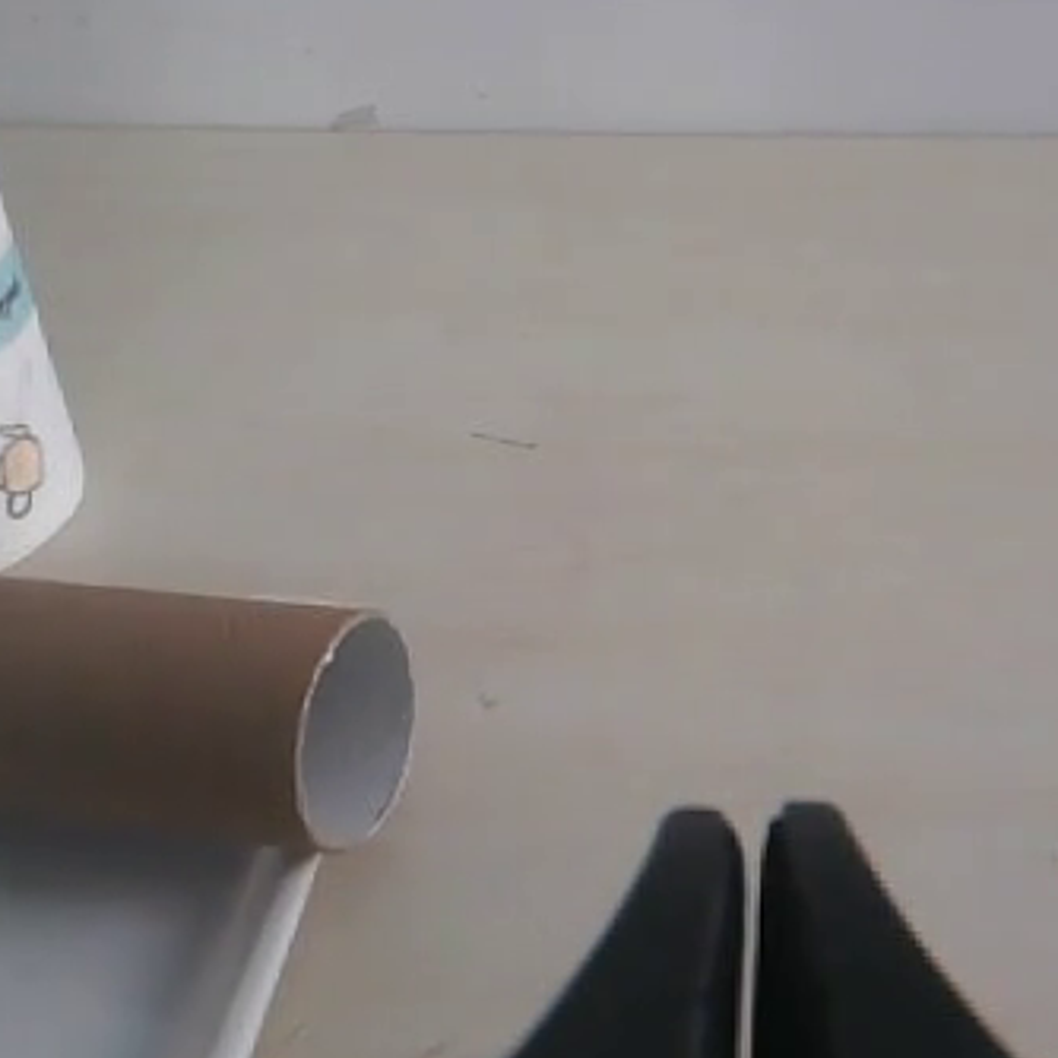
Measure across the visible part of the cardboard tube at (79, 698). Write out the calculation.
True size ≈ 5.0 cm
Edges: (69, 820), (90, 586)
Apparent size = √((90 - 69)² + (820 - 586)²) = 235 px
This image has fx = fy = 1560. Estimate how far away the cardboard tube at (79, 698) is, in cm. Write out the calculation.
Distance = focal length · true size / apparent size = 1560 · 5.0 / 235 = 33.2 cm
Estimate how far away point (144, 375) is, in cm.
51.3
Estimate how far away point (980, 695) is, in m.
0.383
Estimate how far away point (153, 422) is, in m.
0.490
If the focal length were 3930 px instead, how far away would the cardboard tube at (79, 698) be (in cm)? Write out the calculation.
Distance = focal length · true size / apparent size = 3930 · 5.0 / 235 = 83.6 cm
